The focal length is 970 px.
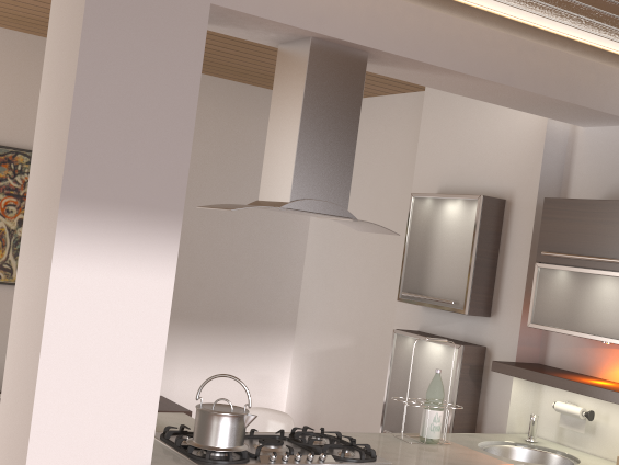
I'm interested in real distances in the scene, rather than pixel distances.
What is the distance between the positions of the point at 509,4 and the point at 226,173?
124 inches

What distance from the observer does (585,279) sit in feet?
13.5

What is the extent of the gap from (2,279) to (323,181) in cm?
296

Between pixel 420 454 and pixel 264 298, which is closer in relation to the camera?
pixel 420 454

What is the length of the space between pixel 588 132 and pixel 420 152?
3.84 ft

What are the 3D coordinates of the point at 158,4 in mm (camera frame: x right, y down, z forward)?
(-476, -720, 3152)

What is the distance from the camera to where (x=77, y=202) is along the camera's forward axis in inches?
120

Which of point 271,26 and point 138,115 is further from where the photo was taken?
point 271,26

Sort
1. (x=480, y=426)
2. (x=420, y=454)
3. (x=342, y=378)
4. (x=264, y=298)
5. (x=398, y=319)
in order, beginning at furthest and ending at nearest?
(x=264, y=298) → (x=342, y=378) → (x=398, y=319) → (x=480, y=426) → (x=420, y=454)

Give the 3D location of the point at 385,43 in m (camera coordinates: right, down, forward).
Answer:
(0.28, -0.69, 3.58)

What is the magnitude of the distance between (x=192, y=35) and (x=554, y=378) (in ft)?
7.14

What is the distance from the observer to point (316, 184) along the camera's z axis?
3.55 metres

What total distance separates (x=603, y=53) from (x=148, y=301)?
2.29 m

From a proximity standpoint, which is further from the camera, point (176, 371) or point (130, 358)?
point (176, 371)

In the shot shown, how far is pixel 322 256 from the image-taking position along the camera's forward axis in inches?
261

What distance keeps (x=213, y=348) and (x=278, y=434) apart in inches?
104

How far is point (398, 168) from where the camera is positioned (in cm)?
598

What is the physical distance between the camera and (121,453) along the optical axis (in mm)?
3164

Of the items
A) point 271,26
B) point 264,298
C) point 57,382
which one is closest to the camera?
point 57,382

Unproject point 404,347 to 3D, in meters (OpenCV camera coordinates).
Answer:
(0.51, 0.61, 5.18)

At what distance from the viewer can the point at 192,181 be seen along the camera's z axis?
252 inches

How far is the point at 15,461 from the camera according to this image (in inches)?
123

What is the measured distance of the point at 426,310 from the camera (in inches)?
209
